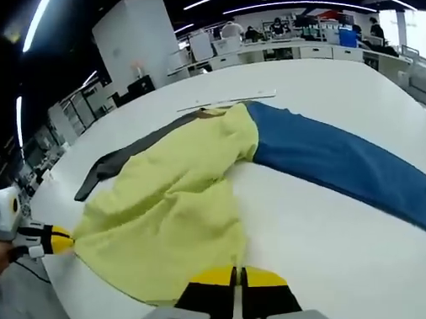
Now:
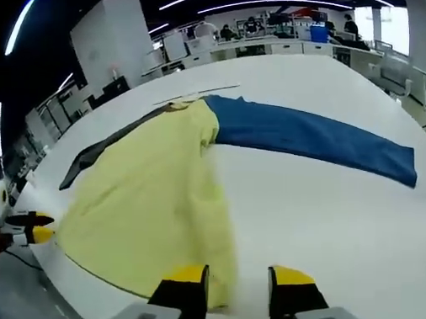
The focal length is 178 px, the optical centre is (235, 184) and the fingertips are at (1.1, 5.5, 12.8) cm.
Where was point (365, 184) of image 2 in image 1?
[404, 237]
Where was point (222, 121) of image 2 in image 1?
[263, 133]
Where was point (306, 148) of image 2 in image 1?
[352, 185]
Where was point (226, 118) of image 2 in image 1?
[268, 130]
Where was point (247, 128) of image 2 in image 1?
[292, 147]
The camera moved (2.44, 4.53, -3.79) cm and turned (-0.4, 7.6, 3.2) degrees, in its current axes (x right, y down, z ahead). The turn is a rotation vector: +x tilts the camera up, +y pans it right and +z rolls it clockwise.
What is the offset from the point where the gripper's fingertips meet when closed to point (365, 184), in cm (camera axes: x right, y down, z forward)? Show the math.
In image 1: (404, 237)
Lens distortion: too large to triangulate
Depth by eye ≈ 16.1 cm
Right of the camera ≈ 14.7 cm
Down from the camera ≈ 0.0 cm
Offset = (right, down, depth) - fingertips = (14.7, 0.0, 16.1) - (1.1, 5.5, 12.8) = (13.6, -5.5, 3.3) cm
Would closing now pinch that exact spot? no
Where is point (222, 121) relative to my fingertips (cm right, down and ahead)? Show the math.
In image 1: (263, 133)
Lens distortion: too large to triangulate
Depth by eye ≈ 28.6 cm
Right of the camera ≈ -2.1 cm
Down from the camera ≈ -10.6 cm
Offset = (right, down, depth) - fingertips = (-2.1, -10.6, 28.6) - (1.1, 5.5, 12.8) = (-3.2, -16.1, 15.8) cm
Would closing now pinch that exact spot? no
